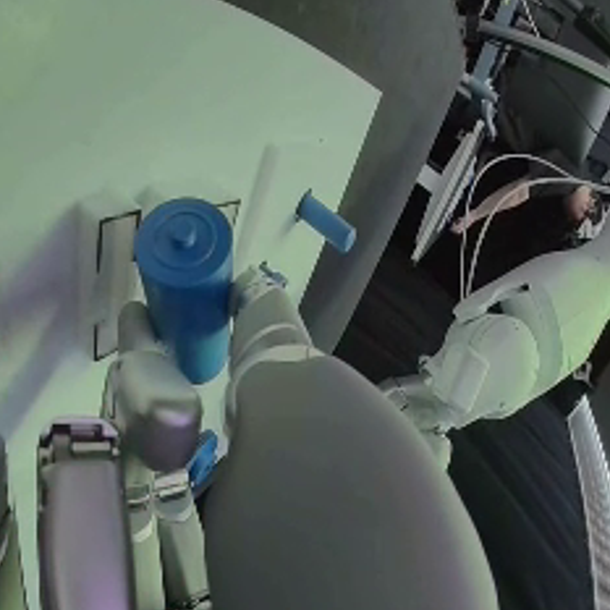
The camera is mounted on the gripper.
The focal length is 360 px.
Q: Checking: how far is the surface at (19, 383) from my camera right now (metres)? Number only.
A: 0.104
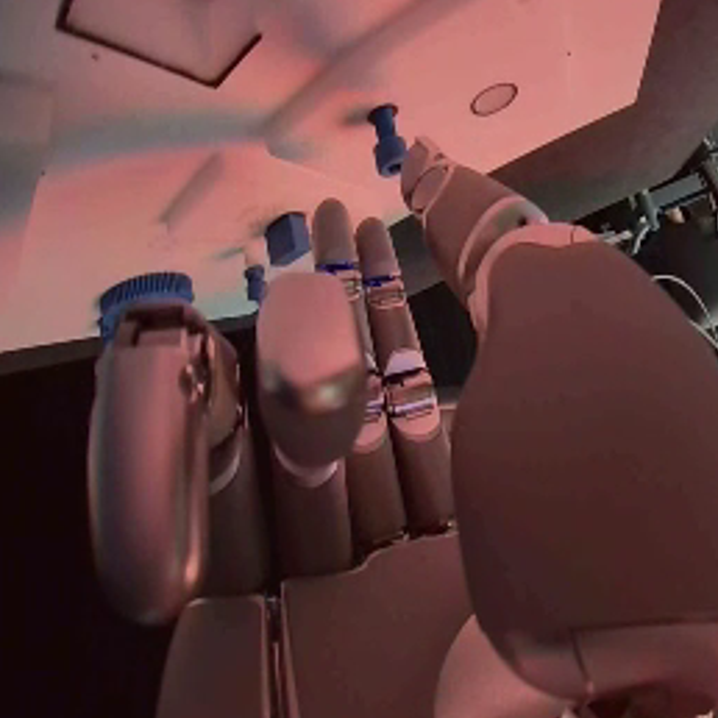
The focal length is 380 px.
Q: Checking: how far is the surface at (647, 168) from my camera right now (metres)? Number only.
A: 0.343
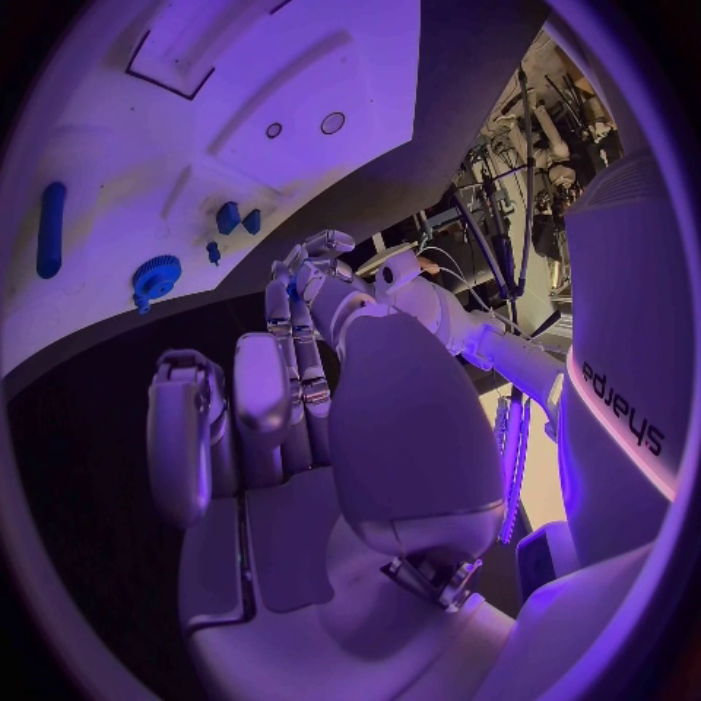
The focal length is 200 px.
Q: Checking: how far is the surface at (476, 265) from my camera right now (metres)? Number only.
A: 1.330
